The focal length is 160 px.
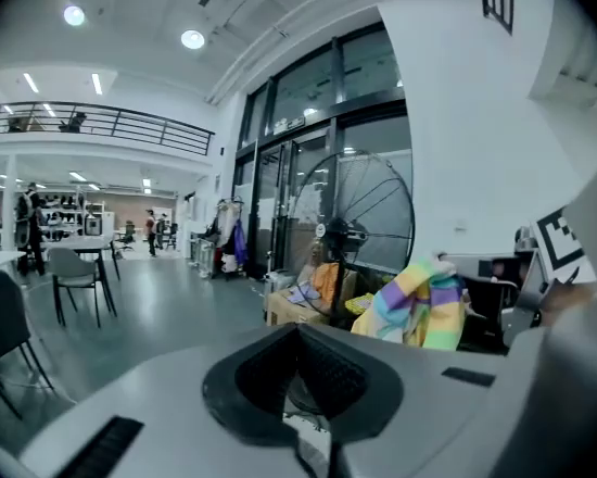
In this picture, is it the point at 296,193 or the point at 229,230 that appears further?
the point at 229,230

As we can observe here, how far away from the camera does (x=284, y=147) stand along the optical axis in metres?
2.579

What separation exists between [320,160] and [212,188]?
330.9 centimetres

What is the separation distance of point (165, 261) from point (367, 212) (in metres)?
4.746

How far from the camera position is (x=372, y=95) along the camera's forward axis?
150.0 cm

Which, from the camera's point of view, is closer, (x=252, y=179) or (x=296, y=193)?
(x=296, y=193)

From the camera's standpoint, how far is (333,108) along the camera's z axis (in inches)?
73.94

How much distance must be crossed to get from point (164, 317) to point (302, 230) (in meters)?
2.052

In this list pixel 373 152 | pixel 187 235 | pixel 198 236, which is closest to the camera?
pixel 373 152

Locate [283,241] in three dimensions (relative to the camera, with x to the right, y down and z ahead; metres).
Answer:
(-0.235, 0.044, 2.620)

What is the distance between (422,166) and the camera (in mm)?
1064

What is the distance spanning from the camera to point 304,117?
2225mm

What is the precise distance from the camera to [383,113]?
1.565m

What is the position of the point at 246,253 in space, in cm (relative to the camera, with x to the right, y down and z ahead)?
(-97.9, 27.9, 303.3)

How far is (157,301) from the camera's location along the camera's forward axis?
5.603ft

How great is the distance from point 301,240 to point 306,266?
742 mm

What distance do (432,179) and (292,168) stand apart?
6.424ft

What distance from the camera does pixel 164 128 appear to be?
326.5cm

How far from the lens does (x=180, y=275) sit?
2822 millimetres

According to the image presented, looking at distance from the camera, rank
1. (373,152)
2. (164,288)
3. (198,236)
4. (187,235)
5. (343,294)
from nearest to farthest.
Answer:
(343,294), (373,152), (164,288), (198,236), (187,235)

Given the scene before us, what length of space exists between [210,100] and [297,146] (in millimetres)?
4354

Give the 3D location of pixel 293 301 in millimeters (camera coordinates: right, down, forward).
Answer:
(-39, 513, 1297)

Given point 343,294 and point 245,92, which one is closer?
point 343,294
